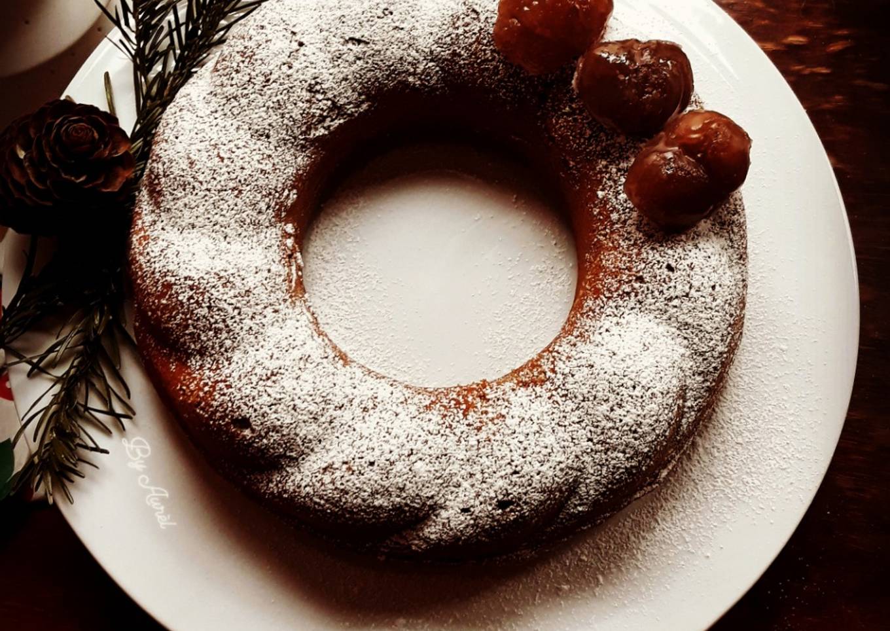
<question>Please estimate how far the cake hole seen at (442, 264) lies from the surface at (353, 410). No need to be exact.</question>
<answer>72 mm</answer>
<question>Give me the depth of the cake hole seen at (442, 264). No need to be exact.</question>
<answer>455 mm</answer>
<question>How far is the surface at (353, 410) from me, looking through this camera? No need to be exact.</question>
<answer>412 mm</answer>
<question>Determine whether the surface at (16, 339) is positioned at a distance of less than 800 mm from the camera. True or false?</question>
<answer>true</answer>
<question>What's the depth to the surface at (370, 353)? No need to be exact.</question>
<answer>447 mm</answer>
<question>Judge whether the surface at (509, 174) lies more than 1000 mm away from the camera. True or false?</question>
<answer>false</answer>
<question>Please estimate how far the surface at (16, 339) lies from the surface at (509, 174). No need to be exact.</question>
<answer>188 mm</answer>
